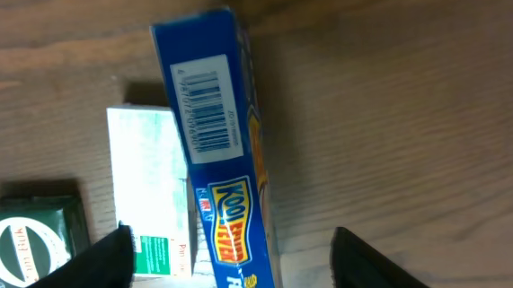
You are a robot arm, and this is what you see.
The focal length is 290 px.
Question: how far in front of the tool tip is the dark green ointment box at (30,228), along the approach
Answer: 0.078 meters

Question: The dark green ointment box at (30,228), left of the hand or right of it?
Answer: left

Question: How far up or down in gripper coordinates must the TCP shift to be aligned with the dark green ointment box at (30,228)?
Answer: down by 0.060 meters

